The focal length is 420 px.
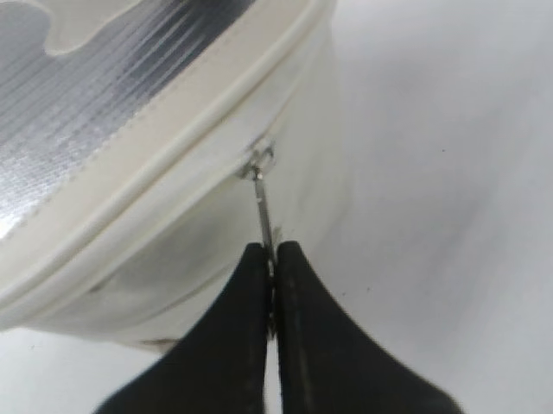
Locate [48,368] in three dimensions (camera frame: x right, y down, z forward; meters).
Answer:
(-0.115, 0.089, 0.215)

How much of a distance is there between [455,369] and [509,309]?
3.3 cm

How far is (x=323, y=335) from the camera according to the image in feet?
0.248

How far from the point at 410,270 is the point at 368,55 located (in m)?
0.125

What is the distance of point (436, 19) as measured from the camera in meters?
0.245

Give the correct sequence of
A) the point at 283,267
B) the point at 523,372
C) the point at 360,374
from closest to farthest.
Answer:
1. the point at 360,374
2. the point at 283,267
3. the point at 523,372

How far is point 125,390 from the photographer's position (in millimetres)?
60

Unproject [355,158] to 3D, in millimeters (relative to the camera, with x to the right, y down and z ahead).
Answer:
(40, -17, 220)

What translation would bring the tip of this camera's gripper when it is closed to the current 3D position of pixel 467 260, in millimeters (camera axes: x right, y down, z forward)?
(84, 5, 66)

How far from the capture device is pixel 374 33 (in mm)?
252

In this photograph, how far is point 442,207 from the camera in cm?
19.8

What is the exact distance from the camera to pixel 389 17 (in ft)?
0.836

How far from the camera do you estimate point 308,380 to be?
6.2 centimetres

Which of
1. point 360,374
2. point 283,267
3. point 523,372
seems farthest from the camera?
point 523,372

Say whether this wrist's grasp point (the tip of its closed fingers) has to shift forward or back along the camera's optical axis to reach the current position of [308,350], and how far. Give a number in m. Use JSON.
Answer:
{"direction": "back", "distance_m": 0.051}

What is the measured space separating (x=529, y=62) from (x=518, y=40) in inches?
0.61

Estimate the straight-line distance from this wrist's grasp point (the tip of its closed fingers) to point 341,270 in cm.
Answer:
8.6

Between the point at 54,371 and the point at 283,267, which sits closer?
the point at 283,267

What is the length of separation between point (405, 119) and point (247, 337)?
0.174 m

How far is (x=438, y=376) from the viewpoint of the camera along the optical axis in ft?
0.571

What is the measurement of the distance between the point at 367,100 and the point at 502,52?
7.3cm

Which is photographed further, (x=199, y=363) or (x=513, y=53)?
(x=513, y=53)

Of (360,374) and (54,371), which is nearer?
(360,374)

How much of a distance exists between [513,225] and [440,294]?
0.147 feet

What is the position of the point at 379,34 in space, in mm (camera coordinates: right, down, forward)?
(59, -92, 250)

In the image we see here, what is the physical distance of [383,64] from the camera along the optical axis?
0.239m

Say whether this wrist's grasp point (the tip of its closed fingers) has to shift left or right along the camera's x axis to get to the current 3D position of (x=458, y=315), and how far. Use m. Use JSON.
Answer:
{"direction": "right", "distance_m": 0.077}
